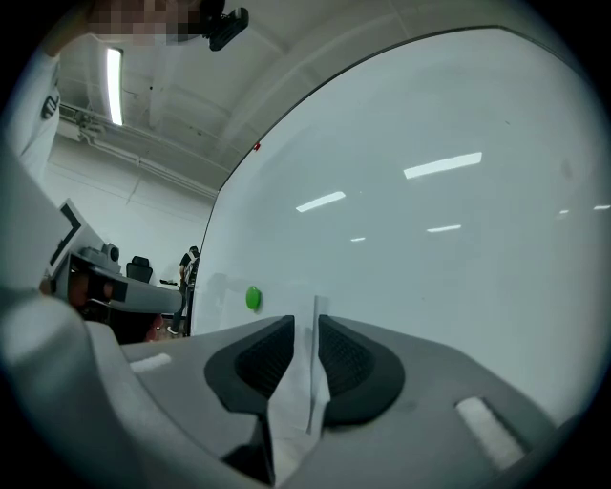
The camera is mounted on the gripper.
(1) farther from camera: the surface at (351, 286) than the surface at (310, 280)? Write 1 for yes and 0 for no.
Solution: 0
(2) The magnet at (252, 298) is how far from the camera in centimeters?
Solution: 16.8
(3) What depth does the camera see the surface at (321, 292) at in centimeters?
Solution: 11.0
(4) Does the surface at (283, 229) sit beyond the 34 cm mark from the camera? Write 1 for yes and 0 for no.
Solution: 0
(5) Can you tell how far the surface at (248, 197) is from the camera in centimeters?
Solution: 29.4
